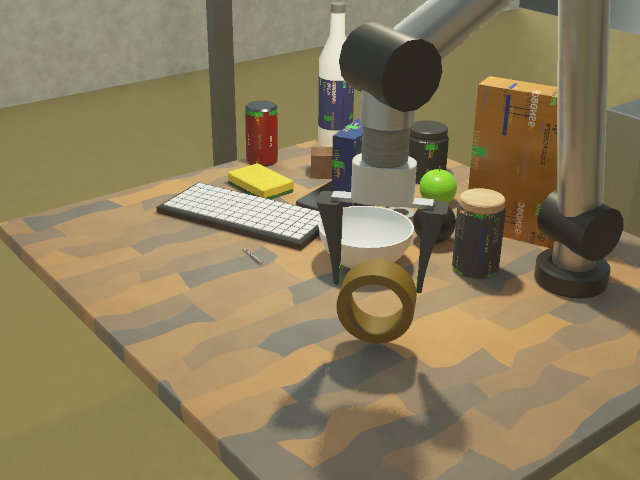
camera depth of the surface at x=526, y=412: 1.1 meters
camera distance difference the sponge @ x=260, y=181 vs the jar @ x=479, y=233: 0.3 meters
depth to the can @ x=261, y=132: 1.7 meters
closest between the surface at x=636, y=207 and the surface at x=553, y=187: the surface at x=553, y=187
d_depth(the surface at x=330, y=142, the surface at x=463, y=396): 0.8 meters
camera depth of the surface at x=402, y=140: 1.1 meters
distance the sponge @ x=260, y=181 to the jar @ x=479, y=233: 0.5 meters
